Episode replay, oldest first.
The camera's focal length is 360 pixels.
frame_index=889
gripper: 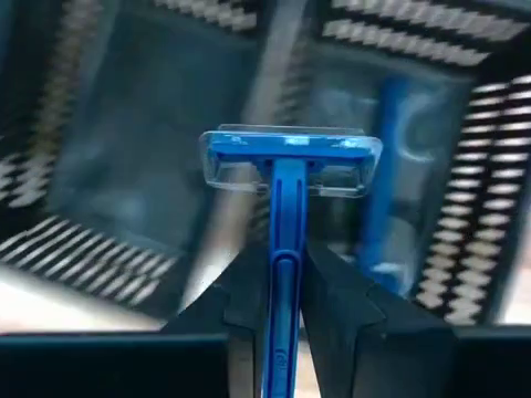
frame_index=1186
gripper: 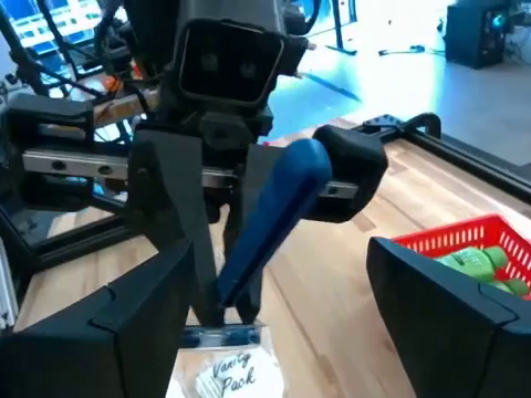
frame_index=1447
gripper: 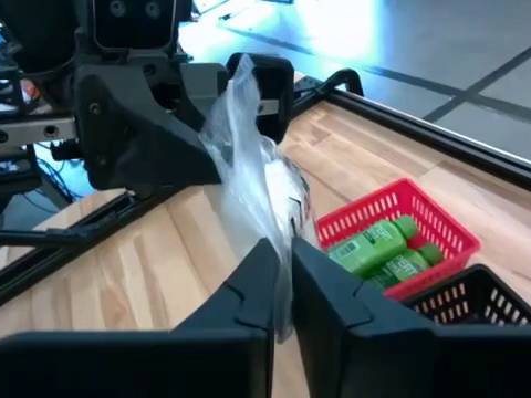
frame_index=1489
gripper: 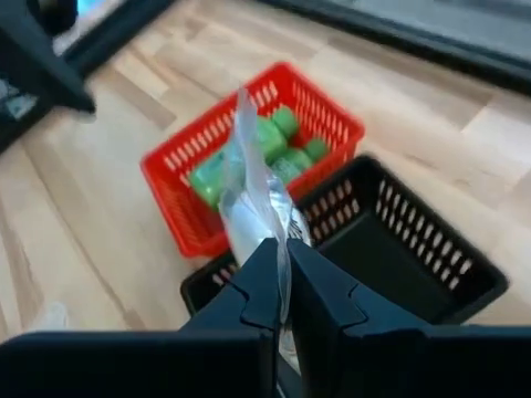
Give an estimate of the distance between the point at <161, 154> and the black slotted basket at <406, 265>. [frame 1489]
0.210 m
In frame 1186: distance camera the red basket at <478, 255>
0.370 m
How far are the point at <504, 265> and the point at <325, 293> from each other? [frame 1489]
0.216 m
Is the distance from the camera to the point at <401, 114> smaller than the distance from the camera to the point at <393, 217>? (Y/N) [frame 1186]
N
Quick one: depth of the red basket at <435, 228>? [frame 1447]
0.359 m
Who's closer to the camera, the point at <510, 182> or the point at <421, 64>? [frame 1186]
the point at <510, 182>
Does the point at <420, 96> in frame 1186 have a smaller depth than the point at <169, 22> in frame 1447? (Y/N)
N
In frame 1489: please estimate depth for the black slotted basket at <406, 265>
0.249 m
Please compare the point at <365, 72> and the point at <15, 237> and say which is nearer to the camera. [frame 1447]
the point at <15, 237>
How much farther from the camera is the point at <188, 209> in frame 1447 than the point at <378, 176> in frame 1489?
0.347 m
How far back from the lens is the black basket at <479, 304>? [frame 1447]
0.309 m
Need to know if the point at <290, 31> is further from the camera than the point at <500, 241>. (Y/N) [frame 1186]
N
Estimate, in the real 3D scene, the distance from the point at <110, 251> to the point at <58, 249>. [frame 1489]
0.069 m
